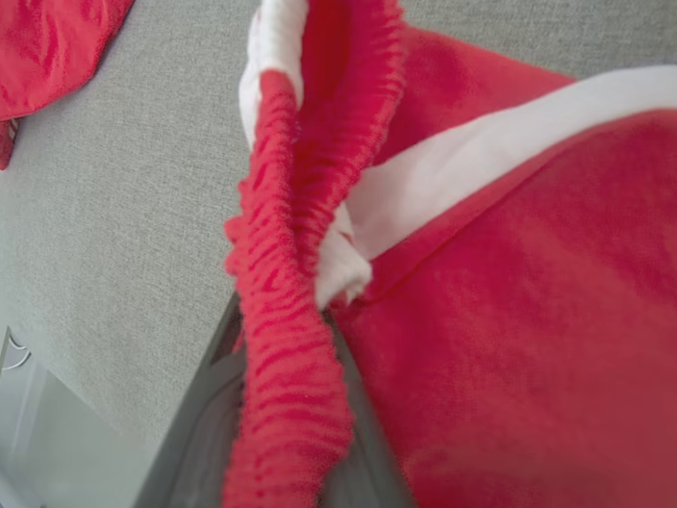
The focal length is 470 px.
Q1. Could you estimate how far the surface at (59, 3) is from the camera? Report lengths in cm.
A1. 28.4 centimetres

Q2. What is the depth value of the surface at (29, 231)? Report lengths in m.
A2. 0.364 metres

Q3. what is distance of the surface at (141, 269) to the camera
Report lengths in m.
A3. 0.261 metres

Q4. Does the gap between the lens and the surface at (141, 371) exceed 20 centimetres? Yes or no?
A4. yes

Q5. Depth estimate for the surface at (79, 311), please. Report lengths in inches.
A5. 12.2 inches

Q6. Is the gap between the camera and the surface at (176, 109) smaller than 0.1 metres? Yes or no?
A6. no

